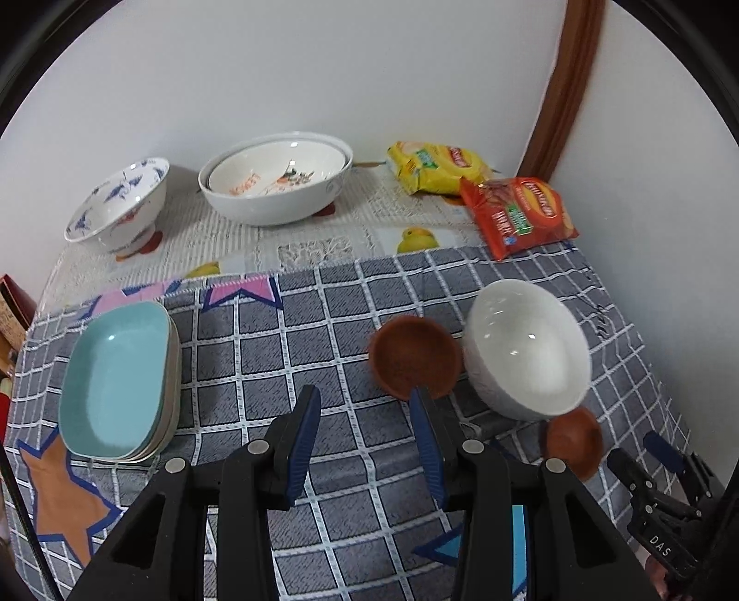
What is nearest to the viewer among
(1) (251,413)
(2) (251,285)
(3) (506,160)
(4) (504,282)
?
(1) (251,413)

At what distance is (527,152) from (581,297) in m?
0.394

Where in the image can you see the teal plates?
[115, 374]

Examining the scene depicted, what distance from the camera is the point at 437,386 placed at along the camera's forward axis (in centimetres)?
20.4

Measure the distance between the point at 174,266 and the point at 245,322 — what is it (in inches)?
5.32

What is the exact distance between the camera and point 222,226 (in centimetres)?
31.7

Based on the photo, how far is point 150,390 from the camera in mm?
186

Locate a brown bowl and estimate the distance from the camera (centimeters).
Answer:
[415, 356], 22.4 centimeters

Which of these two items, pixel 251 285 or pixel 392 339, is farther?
pixel 251 285

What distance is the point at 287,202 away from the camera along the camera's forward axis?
0.867ft

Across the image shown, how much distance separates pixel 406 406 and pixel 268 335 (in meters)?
0.131

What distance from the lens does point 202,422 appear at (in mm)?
191

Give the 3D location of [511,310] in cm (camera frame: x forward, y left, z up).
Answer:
(23.1, -13.1, 1.0)

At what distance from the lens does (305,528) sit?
6.18 inches

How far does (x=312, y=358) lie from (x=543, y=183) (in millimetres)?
411

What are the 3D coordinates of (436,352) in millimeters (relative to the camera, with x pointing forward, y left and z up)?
(222, -57, -24)

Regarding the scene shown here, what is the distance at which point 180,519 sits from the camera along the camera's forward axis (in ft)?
0.148

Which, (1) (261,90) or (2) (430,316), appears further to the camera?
(1) (261,90)

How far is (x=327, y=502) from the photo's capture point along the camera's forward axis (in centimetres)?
16.8

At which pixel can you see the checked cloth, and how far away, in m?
(350, 324), 0.252 m
